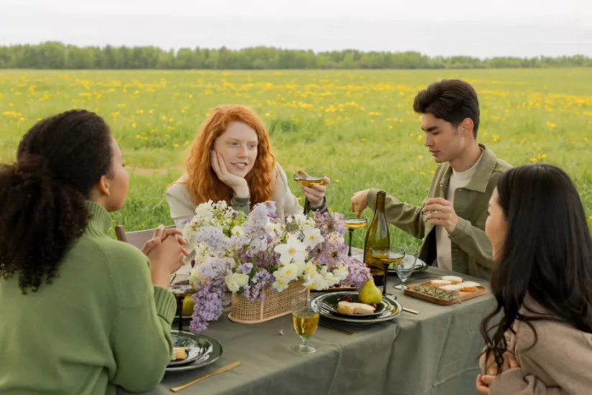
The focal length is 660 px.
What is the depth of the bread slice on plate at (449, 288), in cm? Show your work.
Opposite edges: (440, 286), (459, 288)
Physical size ≈ 8.3 cm
Apparent size = √((459 − 440)² + (288 − 286)²) = 19 px
Distance = focal length × physical size / apparent size = 660 × 8.3 / 19 = 288.3 cm
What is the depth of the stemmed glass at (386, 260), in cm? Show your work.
Opposite edges: (372, 247), (386, 295)
Physical size ≈ 20.0 cm
Apparent size = √((386 − 372)² + (295 − 247)²) = 50 px
Distance = focal length × physical size / apparent size = 660 × 20.0 / 50 = 264.0 cm
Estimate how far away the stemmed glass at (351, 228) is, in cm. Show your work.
Opposite edges: (345, 218), (351, 255)
Physical size ≈ 17.9 cm
Apparent size = √((351 − 345)² + (255 − 218)²) = 37 px
Distance = focal length × physical size / apparent size = 660 × 17.9 / 37 = 319.3 cm
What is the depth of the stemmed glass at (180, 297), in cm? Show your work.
Opposite edges: (173, 284), (182, 330)
Physical size ≈ 15.8 cm
Apparent size = √((182 − 173)² + (330 − 284)²) = 47 px
Distance = focal length × physical size / apparent size = 660 × 15.8 / 47 = 221.9 cm
